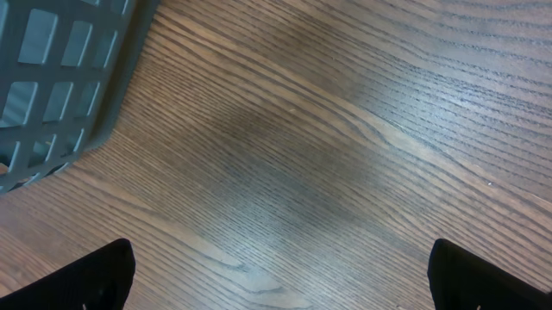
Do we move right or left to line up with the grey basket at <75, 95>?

left

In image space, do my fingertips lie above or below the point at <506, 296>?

above

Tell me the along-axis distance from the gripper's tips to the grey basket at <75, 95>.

~10.5 cm

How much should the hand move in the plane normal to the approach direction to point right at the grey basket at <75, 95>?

12.9 cm left, 2.9 cm up

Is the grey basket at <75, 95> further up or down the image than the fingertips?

up

